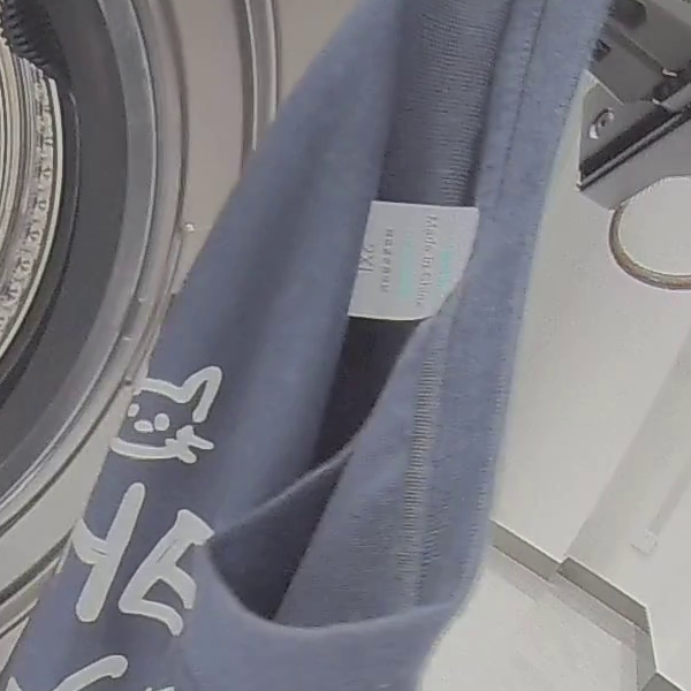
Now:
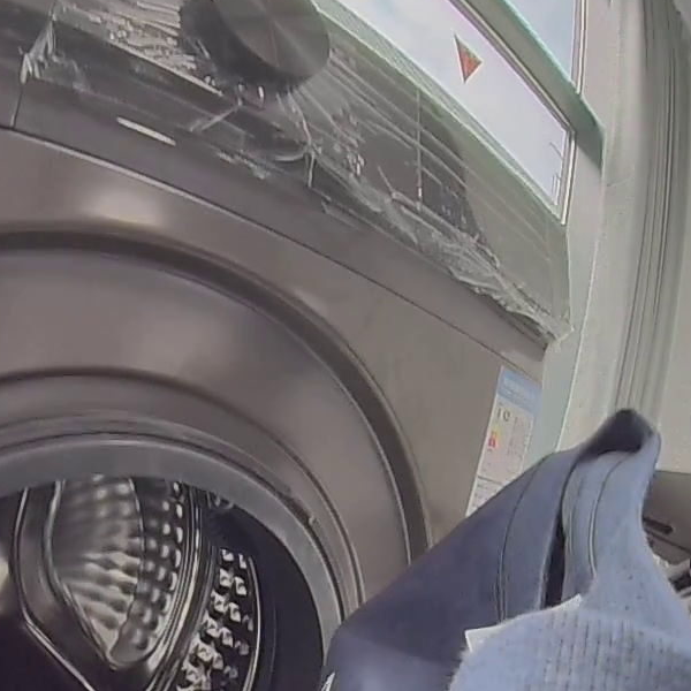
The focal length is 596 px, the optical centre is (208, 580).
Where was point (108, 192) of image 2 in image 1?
out of view
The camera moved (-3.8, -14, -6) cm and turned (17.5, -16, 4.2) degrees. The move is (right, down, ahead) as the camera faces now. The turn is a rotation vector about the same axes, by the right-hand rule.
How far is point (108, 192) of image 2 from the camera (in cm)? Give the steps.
Same point in image 1: out of view, so can't triangulate
Estimated depth ≈ 18.6 cm
